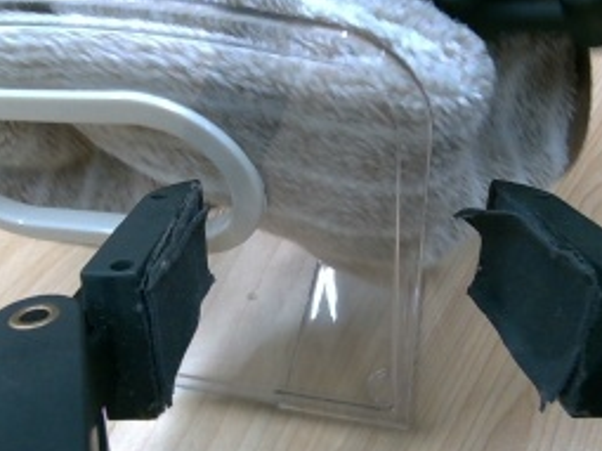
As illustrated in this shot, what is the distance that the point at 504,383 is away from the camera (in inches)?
7.12

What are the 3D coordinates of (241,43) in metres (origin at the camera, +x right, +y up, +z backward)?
(-0.012, 0.037, -0.106)

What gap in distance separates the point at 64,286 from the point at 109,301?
7.33 inches

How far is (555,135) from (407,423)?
0.108 meters

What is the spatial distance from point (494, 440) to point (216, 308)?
0.119m

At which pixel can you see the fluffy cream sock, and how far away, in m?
(282, 100), 0.107 m

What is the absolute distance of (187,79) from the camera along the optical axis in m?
0.110

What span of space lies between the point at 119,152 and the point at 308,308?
11.6 cm

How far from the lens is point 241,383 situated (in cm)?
19.4

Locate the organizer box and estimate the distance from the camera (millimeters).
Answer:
(364, 303), 211 millimeters

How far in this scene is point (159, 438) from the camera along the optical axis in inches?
7.23

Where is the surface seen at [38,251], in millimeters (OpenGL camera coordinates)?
(-131, -13, -257)

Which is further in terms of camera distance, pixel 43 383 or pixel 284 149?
pixel 284 149

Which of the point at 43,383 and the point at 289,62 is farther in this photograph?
the point at 289,62

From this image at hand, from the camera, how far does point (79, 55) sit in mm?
112

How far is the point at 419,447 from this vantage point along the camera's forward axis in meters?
0.170

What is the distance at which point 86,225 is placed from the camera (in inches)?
4.68

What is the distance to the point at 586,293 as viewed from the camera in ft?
0.246

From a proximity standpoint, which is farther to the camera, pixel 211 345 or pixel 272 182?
pixel 211 345
